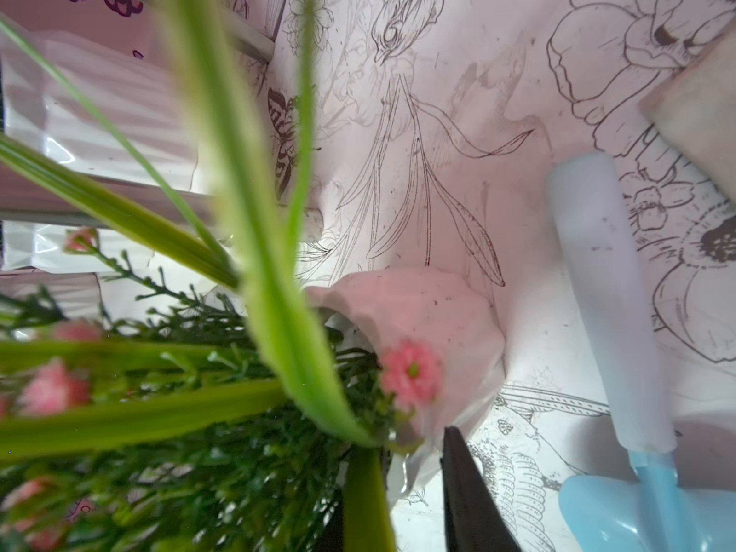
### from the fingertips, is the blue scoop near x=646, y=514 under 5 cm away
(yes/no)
No.

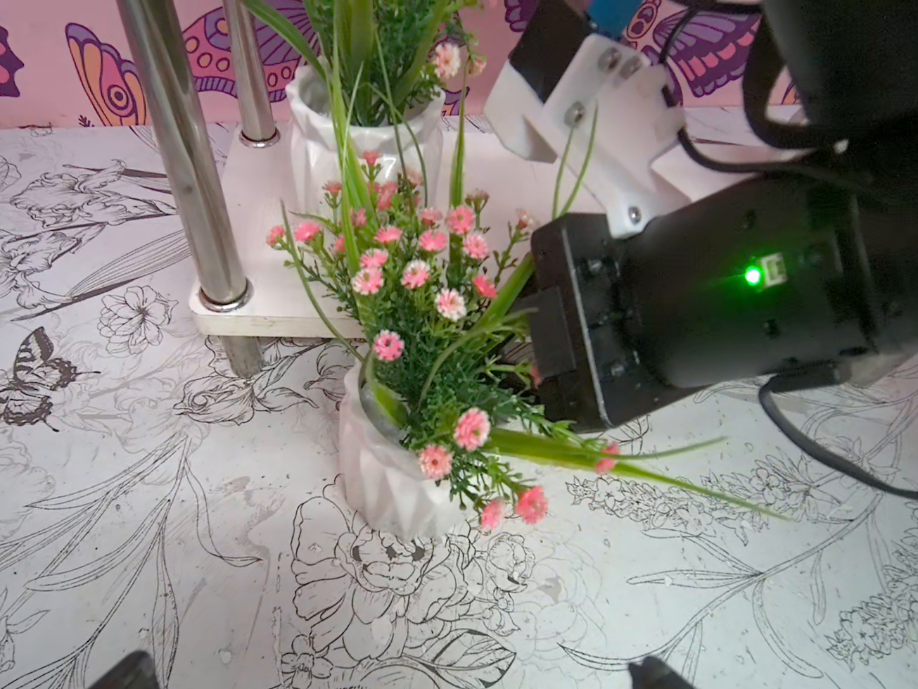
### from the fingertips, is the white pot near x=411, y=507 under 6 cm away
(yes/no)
No.

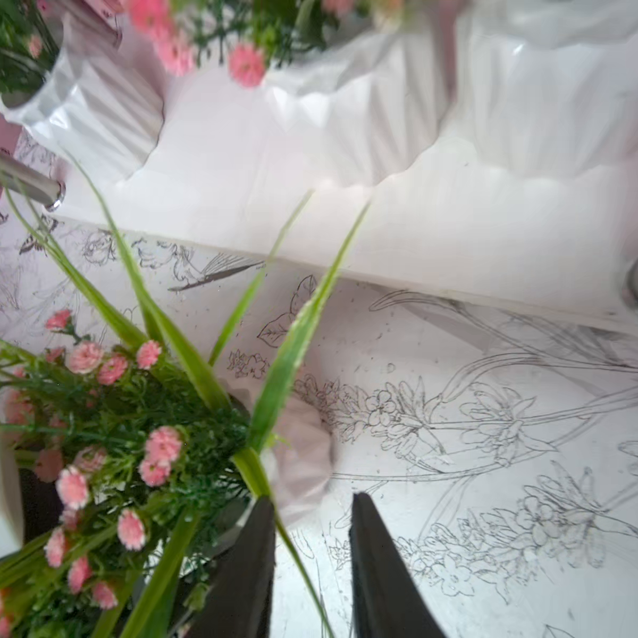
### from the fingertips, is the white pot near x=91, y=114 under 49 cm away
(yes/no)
Yes.

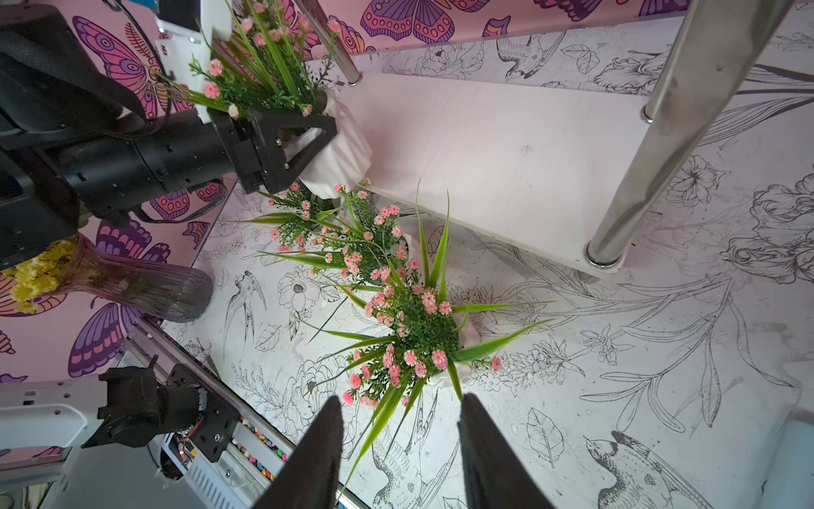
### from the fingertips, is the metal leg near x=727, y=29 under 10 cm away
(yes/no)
No.

